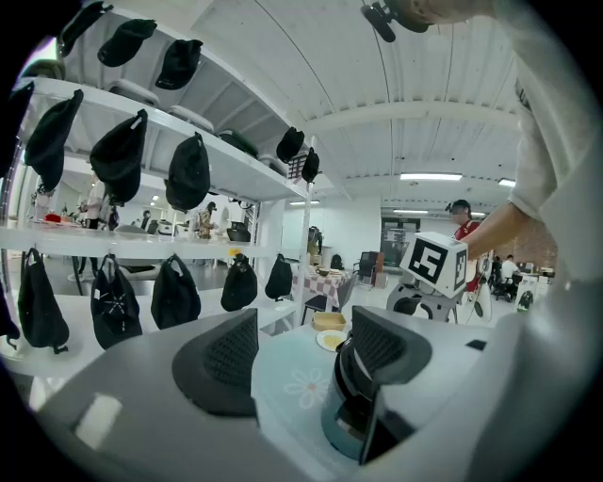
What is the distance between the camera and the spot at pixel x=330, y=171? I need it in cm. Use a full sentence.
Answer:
Seen from the camera, the spot at pixel x=330, y=171 lies at a depth of 294.7 centimeters.
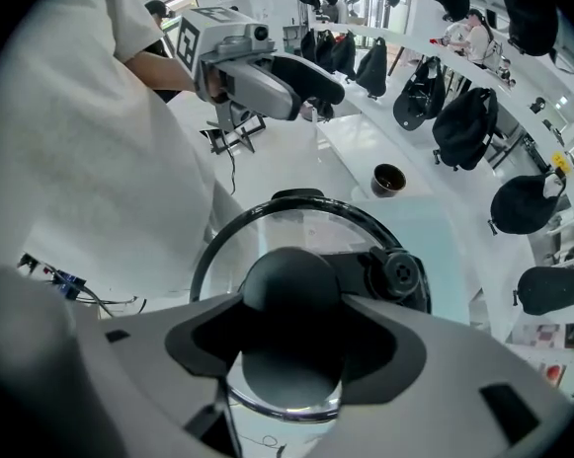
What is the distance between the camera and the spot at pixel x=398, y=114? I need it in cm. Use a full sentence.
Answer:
Seen from the camera, the spot at pixel x=398, y=114 lies at a depth of 39.8 centimeters.
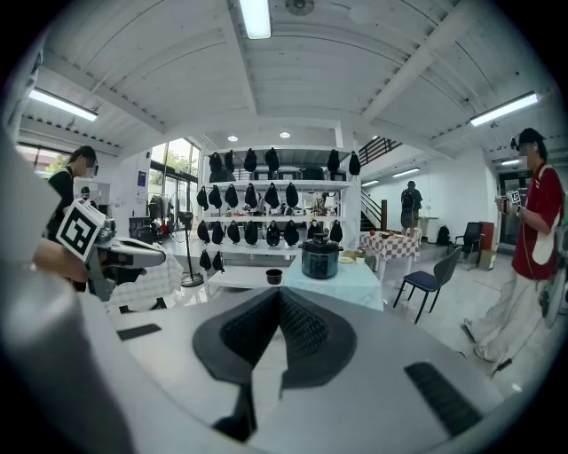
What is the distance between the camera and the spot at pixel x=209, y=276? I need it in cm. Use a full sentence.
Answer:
Seen from the camera, the spot at pixel x=209, y=276 lies at a depth of 181.7 centimeters.
